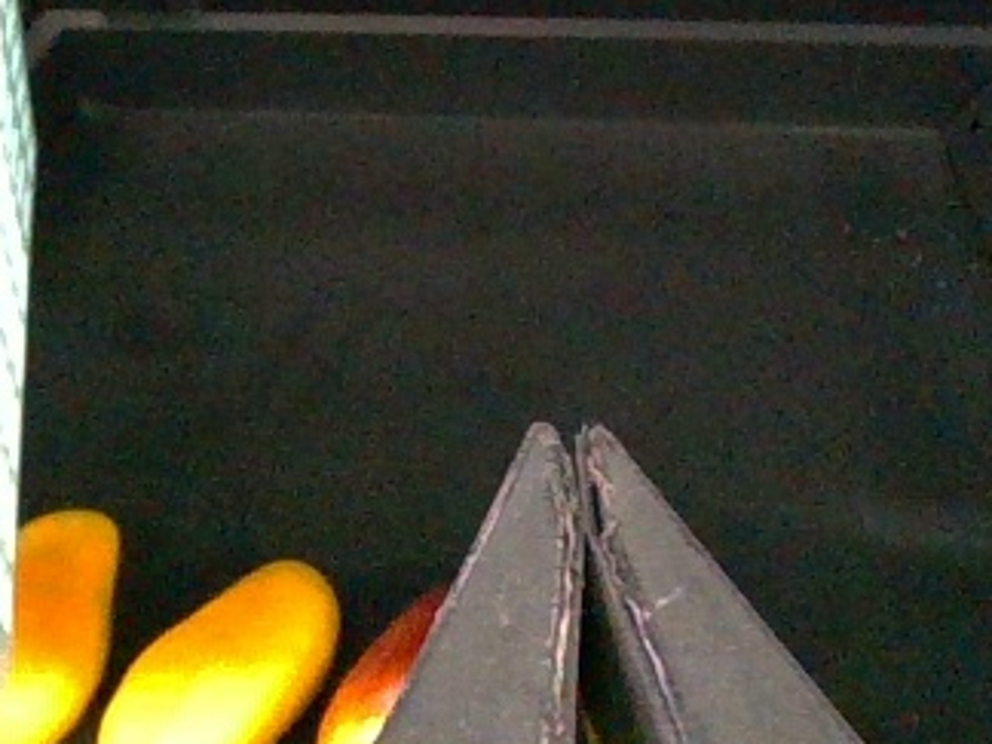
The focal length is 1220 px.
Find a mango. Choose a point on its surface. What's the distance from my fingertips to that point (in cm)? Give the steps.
Where the fingertips would meet: at (565, 472), depth ≈ 10.0 cm
Mango: at (228, 681), depth ≈ 48.4 cm
Ahead = object depth - fingertip depth = 48.4 - 10.0 = 38.4 cm
Right of the fingertips ≈ -10.4 cm
Down from the fingertips ≈ 17.0 cm
Distance = sqrt(ahead^2 + right^2 + down^2) = sqrt(38.4^2 + (-10.4)^2 + 17.0^2) = 43.3 cm
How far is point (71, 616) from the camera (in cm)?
51.5
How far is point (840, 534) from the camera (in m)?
0.581
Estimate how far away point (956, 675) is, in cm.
51.9
